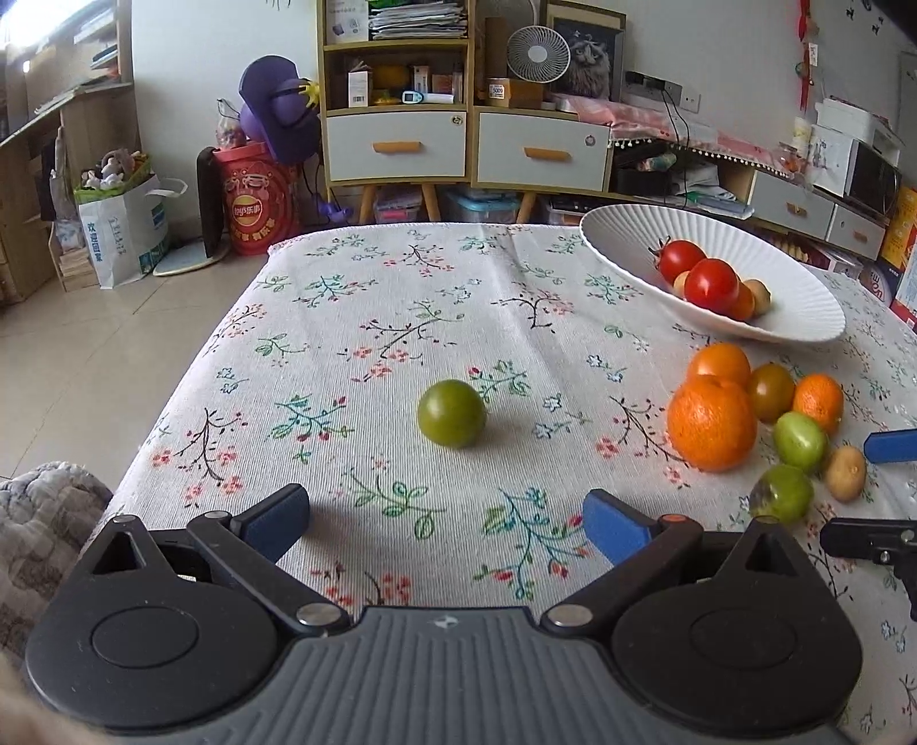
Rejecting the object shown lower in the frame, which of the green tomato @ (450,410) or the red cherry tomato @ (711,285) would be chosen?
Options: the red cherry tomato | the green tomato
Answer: the red cherry tomato
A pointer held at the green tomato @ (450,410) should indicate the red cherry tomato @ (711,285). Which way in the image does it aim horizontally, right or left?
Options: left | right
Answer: right
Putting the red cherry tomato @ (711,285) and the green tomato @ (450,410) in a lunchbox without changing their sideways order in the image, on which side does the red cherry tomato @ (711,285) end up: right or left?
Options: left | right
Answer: right
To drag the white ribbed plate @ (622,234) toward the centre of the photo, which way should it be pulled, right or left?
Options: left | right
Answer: left
